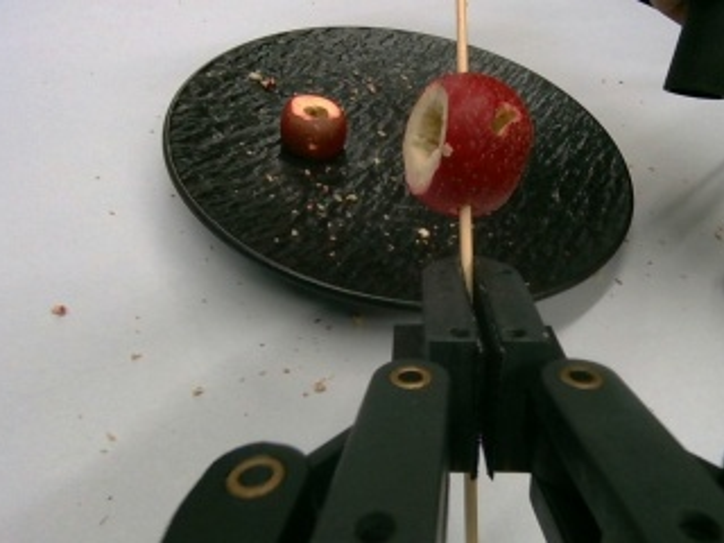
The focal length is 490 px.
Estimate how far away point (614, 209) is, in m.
0.215
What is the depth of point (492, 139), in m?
0.085
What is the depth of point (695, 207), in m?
0.263
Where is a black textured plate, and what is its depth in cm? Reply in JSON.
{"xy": [326, 220], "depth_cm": 19.2}
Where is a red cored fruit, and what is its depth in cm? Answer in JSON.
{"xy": [315, 123], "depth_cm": 20.9}
